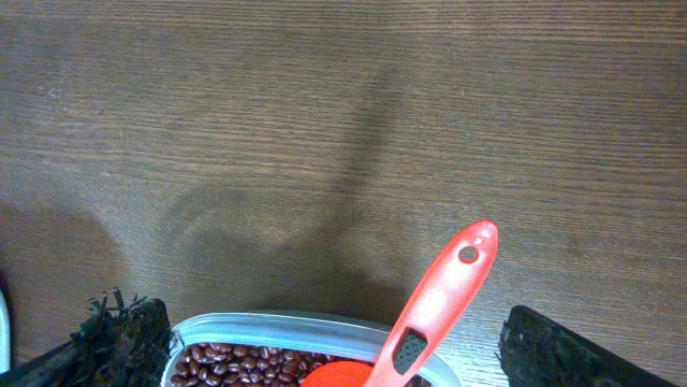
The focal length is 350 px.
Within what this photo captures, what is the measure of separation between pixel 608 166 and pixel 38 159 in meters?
0.381

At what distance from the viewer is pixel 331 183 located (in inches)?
8.93

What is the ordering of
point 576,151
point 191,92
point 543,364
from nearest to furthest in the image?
point 543,364, point 576,151, point 191,92

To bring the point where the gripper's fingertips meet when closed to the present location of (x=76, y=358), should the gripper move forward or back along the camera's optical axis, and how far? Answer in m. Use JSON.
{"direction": "back", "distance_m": 0.032}

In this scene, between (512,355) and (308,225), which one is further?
(308,225)

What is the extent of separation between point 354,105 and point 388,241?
0.090 m

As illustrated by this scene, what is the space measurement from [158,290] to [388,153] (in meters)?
0.183

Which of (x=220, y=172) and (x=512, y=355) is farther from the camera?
(x=220, y=172)

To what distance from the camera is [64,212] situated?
245 millimetres

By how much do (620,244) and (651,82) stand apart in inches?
3.92

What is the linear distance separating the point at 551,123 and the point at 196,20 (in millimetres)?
239

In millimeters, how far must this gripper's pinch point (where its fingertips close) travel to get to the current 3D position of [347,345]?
69

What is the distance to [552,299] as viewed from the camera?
0.710 ft

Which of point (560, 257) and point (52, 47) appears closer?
point (560, 257)

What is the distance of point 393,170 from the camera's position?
22.3 centimetres

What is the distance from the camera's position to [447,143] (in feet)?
0.720

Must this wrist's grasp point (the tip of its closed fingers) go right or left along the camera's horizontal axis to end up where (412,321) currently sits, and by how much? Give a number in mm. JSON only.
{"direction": "right", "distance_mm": 29}

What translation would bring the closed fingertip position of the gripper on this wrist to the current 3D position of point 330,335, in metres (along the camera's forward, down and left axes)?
(0.063, 0.030, 0.005)

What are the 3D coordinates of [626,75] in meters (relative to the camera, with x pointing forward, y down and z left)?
(0.209, -0.071, -0.173)

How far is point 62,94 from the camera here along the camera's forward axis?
24.3 centimetres

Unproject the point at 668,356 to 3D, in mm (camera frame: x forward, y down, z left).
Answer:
(211, 100, -200)

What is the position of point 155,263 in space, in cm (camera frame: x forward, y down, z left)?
(24.0, 4.9, 12.8)

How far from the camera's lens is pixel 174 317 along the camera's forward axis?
0.240 metres

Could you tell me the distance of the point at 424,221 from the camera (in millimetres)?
222

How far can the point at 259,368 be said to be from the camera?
0.602 ft

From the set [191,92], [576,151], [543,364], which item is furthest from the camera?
[191,92]

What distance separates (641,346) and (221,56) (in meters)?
0.324
